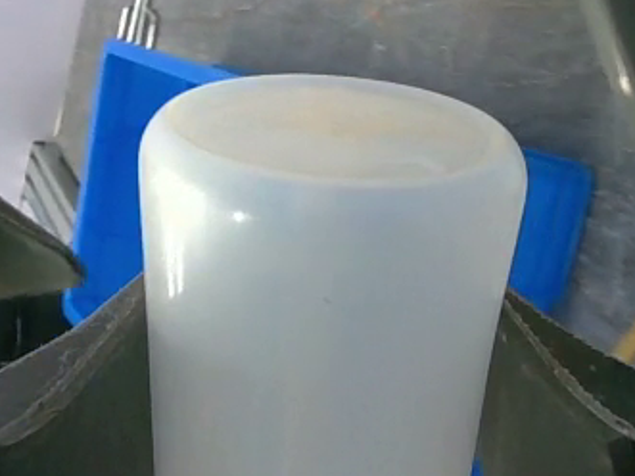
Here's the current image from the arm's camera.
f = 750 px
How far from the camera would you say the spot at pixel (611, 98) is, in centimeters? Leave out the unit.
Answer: 29.1
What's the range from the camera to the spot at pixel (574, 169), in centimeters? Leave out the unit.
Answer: 29.4
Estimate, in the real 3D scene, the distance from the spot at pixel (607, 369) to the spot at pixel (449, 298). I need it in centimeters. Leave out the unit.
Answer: 2.1
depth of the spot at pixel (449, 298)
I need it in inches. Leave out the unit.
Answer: 3.9
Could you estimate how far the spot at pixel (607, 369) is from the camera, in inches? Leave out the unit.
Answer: 3.6
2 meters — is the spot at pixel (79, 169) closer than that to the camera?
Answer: Yep
